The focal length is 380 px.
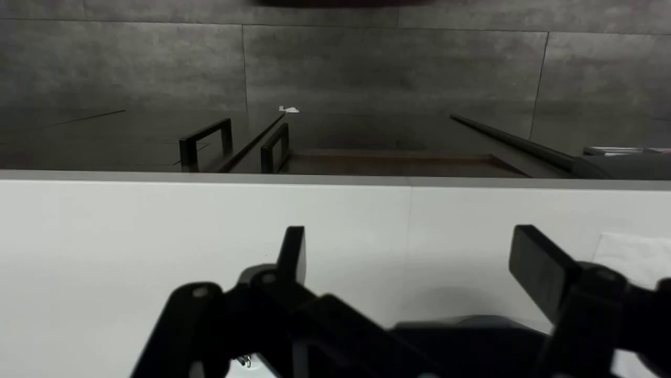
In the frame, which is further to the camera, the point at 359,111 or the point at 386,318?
the point at 359,111

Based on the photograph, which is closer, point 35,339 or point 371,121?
point 35,339

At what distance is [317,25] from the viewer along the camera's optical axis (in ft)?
3.999

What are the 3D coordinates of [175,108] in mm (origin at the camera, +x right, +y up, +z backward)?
(-544, 276, -1290)

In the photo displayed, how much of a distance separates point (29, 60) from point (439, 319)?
1.489m

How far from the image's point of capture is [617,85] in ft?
4.317

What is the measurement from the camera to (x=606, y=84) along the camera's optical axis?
51.75 inches

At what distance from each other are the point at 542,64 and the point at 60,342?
1445mm

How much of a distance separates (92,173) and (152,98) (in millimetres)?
970

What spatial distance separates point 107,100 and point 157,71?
0.657 feet

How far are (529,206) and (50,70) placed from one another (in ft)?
4.860

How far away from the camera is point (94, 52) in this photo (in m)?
1.240

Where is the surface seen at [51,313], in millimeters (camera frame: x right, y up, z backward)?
(-338, -144, -456)

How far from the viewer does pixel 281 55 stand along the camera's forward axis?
1.243 m

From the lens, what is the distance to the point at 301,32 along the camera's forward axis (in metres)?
1.224

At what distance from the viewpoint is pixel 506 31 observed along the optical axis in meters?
1.241

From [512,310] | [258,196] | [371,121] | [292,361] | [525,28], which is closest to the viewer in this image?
[292,361]

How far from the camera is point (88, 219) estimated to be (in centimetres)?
41.7

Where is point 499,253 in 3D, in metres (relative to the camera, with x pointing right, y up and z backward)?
(0.179, -0.070, -0.427)

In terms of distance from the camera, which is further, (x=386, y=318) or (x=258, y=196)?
(x=386, y=318)

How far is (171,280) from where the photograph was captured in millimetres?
440

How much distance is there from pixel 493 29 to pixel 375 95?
0.427 metres

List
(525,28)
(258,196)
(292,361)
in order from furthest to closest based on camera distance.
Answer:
(525,28)
(258,196)
(292,361)
